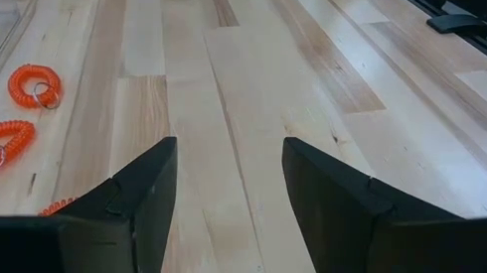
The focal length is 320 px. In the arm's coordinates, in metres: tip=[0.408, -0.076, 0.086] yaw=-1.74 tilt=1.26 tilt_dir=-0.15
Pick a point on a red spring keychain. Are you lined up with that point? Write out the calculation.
Red spring keychain: pixel (47, 99)
Where the gripper would land, going straight down: below the picture
Gap right in the picture ≈ -0.146 m
Gap up in the picture ≈ 0.136 m
Picture right, in the arm's axes = (cos(yaw), sin(yaw)) = (cos(-1.74), sin(-1.74)) = (-0.168, -0.986)
Picture up, in the arm's axes = (-sin(yaw), cos(yaw)) = (0.986, -0.168)
Move = gap right × picture right + gap up × picture up = -0.146 × (-0.168, -0.986) + 0.136 × (0.986, -0.168) = (0.159, 0.121) m
Goal = tip + move = (0.408, -0.076) + (0.159, 0.121) = (0.567, 0.045) m
Distance to move = √(0.159² + 0.121²) = 0.200 m
Lined up (within 0.02 m)? 0.200 ≥ 0.02, so no
